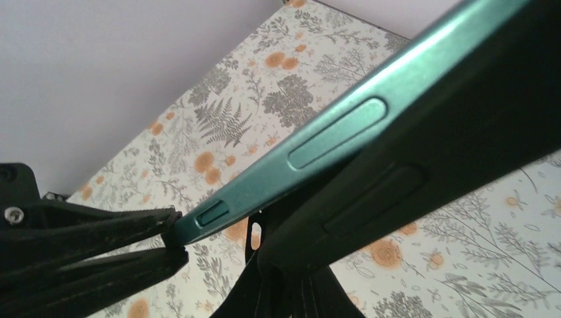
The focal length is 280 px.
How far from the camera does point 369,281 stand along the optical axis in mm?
313

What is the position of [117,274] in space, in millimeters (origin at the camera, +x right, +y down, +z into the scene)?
(-48, 33, 83)

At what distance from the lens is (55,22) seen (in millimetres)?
476

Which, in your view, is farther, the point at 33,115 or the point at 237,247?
the point at 33,115

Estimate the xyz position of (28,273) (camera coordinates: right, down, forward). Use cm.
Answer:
(-6.6, 2.9, 7.3)

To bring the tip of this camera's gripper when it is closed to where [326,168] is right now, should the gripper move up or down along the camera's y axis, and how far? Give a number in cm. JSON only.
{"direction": "up", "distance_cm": 3.3}

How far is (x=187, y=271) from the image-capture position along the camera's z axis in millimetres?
413

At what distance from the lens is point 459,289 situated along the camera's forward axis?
0.278m

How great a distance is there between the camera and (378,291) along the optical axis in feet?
1.003

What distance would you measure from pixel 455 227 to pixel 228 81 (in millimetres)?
468

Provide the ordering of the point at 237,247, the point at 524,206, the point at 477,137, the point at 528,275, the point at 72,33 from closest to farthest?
the point at 477,137, the point at 528,275, the point at 524,206, the point at 237,247, the point at 72,33

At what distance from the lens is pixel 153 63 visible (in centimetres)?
60.1

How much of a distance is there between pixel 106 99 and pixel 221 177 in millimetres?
340

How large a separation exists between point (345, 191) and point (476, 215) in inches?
12.73

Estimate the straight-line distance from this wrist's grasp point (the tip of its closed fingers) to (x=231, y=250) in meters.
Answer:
0.327

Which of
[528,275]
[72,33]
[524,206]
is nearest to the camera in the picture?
[528,275]

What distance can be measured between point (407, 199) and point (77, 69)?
2.170ft

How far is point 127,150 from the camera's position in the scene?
61.3 cm

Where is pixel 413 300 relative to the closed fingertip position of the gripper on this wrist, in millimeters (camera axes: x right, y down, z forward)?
(133, 109, 194)

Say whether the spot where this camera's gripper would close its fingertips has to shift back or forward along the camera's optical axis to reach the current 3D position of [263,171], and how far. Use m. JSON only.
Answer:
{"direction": "back", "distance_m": 0.031}

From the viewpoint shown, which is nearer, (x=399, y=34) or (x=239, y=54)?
(x=399, y=34)

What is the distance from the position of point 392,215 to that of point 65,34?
2.098ft

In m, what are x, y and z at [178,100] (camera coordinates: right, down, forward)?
(-0.227, -0.134, 0.621)

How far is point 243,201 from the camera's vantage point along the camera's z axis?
0.231ft

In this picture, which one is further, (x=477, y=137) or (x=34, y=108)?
(x=34, y=108)

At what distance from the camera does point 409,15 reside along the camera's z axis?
41.0 centimetres

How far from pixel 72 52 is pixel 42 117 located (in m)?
0.150
